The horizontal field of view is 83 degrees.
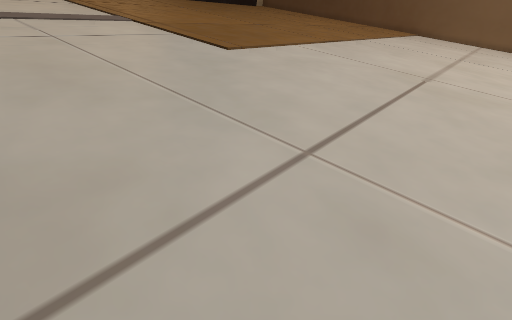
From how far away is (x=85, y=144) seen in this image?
0.828 feet

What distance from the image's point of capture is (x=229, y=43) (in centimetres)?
75.4

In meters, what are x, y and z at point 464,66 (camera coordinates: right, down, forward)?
(0.723, -0.324, 1.013)

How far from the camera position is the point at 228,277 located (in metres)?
0.156

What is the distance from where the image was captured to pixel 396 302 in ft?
0.513

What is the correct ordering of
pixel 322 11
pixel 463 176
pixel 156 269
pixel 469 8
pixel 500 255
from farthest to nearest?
pixel 322 11, pixel 469 8, pixel 463 176, pixel 500 255, pixel 156 269

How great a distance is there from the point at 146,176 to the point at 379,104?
0.393 metres

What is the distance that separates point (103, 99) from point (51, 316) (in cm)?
27.2

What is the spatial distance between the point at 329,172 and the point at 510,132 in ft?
1.189

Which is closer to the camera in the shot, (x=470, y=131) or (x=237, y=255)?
(x=237, y=255)

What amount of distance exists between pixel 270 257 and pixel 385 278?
0.221 feet

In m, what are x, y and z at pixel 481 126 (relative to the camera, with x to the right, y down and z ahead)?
(0.343, -0.051, 0.445)

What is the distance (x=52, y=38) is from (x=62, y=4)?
62.7 centimetres

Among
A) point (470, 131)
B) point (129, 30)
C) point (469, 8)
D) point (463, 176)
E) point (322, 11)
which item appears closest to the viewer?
point (463, 176)

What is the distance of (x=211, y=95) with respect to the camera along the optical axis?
0.405 meters

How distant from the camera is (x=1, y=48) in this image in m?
0.468

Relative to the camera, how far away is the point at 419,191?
25.8cm

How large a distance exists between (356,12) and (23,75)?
8.157 ft

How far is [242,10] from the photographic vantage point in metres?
1.918

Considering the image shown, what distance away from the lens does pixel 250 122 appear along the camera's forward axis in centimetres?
34.1

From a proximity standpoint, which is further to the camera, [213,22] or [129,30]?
[213,22]

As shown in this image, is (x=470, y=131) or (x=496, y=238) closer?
(x=496, y=238)

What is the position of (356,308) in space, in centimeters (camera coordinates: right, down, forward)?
(5.2, 7.6, 15.0)
